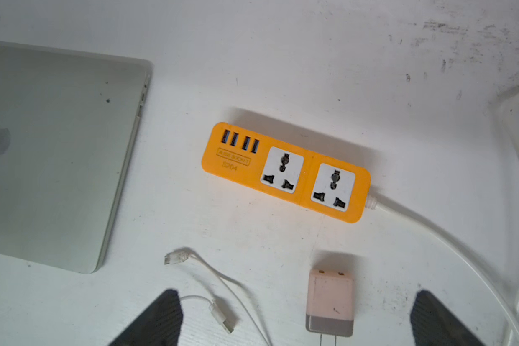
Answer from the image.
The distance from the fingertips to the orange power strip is 0.169 meters.
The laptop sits 0.379 meters from the gripper's fingertips.
